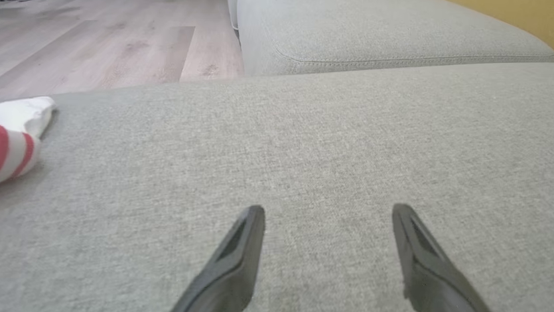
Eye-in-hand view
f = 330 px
greater camera distance (pixel <108, 23>, pixel <411, 115>): pixel <108, 23>
pixel <3, 287> depth from viewpoint: 11.8cm
d(pixel <3, 287>, pixel <219, 72>): 139.9cm
